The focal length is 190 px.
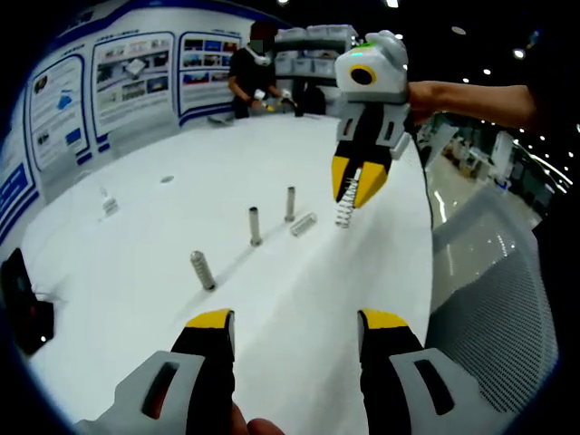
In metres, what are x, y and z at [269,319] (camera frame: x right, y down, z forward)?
(-0.024, 0.101, 0.181)

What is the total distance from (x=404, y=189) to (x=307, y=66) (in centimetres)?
249.3

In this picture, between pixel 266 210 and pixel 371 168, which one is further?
pixel 266 210

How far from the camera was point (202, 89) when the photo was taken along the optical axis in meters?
1.733

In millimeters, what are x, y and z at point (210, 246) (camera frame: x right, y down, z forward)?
(-117, 35, 253)

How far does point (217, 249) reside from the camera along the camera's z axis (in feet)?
0.824

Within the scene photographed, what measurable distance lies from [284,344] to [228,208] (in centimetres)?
24.3

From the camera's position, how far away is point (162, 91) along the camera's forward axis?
1.331m

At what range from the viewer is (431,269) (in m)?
0.240

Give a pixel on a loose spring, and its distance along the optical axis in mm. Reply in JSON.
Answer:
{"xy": [304, 224], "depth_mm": 300}

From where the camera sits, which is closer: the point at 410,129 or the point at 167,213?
the point at 410,129

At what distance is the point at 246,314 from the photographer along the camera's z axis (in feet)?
0.601

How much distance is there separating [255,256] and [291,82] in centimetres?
363.8

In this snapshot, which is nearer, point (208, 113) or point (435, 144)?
point (435, 144)

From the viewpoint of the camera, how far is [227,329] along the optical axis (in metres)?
0.084

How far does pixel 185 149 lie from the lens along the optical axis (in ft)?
2.003

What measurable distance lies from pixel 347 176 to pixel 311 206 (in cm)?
16.5

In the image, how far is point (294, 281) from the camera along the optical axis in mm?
222
